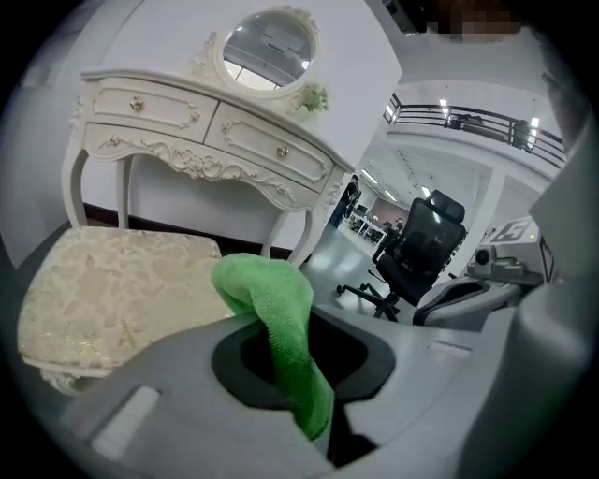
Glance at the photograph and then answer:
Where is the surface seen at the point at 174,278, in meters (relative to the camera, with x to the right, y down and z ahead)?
(-0.188, 0.061, 0.170)

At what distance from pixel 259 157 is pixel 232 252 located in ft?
2.508

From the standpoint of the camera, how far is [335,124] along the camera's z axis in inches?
30.16

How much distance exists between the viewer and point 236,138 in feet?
1.035

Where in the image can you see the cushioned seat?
(110, 281)

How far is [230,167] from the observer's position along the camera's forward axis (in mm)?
348

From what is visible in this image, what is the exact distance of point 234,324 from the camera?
2.84 inches

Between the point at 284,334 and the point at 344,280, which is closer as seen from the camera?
the point at 284,334

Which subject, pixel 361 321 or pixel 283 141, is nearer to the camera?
pixel 361 321

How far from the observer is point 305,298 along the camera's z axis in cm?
9.5

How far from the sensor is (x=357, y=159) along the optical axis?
0.983 metres

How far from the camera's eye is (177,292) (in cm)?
15.6

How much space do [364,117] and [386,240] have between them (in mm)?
947

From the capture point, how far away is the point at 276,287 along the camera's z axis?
8.6 centimetres

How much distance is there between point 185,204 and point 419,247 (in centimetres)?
173.6

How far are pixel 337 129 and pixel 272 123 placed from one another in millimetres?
700

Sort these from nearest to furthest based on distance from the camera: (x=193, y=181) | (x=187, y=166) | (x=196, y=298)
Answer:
1. (x=196, y=298)
2. (x=187, y=166)
3. (x=193, y=181)

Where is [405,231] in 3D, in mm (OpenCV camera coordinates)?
(938, -57, 1067)

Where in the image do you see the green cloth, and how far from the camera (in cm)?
(270, 293), 8.2 cm
